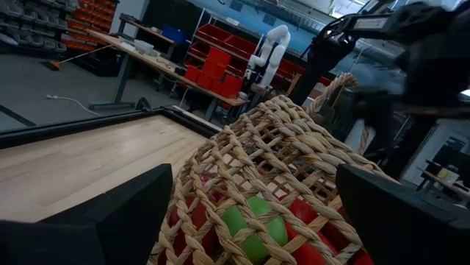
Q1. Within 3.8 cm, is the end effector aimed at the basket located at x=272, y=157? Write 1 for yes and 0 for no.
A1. 1

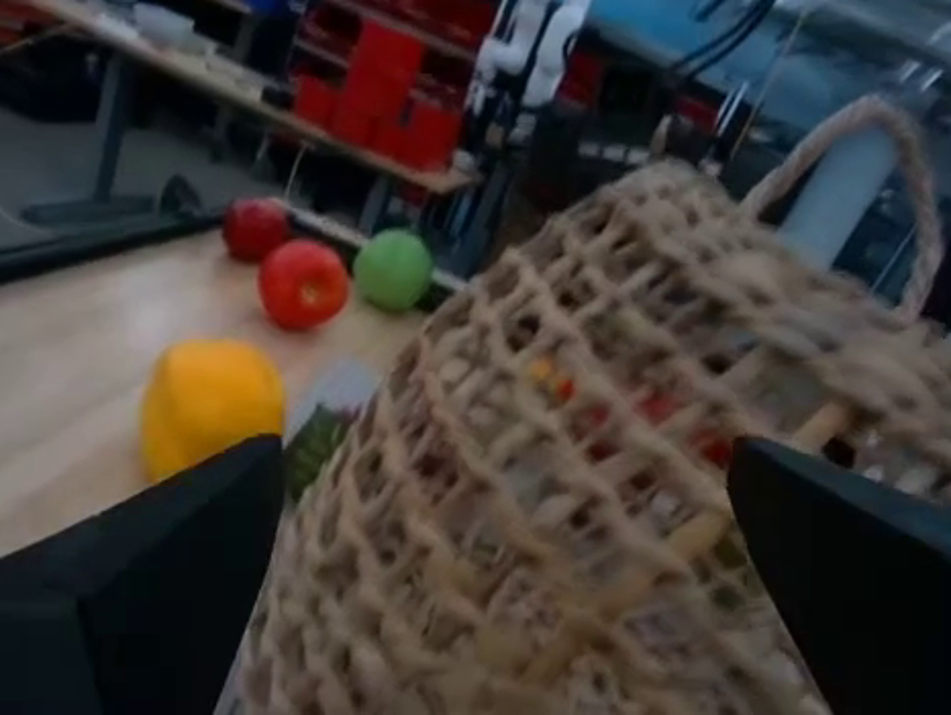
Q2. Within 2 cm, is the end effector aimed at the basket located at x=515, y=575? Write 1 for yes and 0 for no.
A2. 0

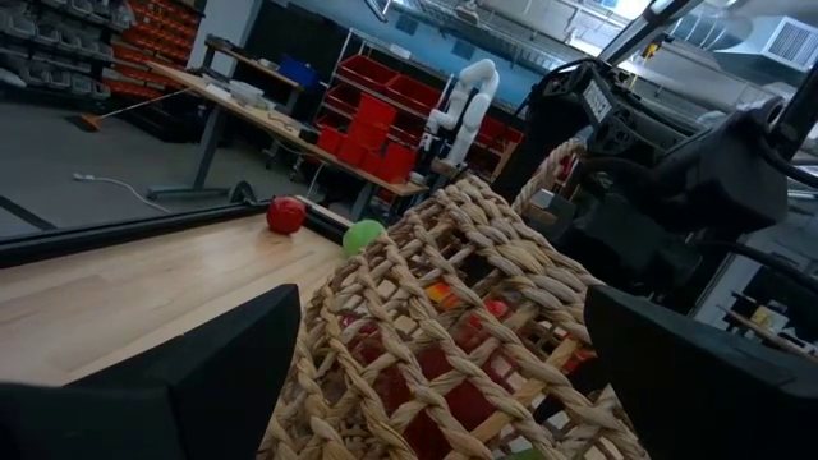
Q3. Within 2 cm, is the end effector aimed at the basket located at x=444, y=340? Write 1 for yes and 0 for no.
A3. 0

